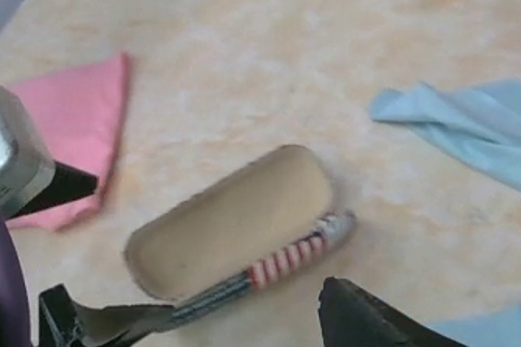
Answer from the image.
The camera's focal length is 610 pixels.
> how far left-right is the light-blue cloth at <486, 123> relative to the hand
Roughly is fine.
right by 8 in
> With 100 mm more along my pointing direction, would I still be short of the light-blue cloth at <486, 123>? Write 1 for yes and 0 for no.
1
